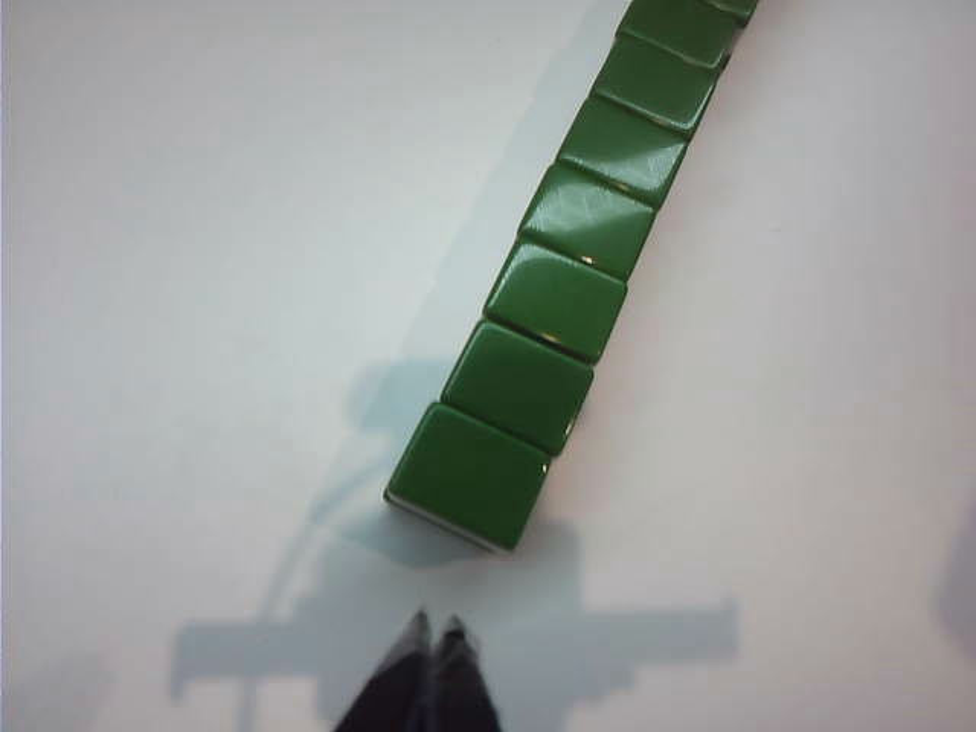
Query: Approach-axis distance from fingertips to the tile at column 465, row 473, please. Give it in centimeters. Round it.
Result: 11 centimeters ahead.
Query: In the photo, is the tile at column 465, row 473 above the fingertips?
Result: Yes.
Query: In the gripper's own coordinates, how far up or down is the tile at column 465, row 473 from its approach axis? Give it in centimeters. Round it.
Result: You'd move 6 centimeters down.
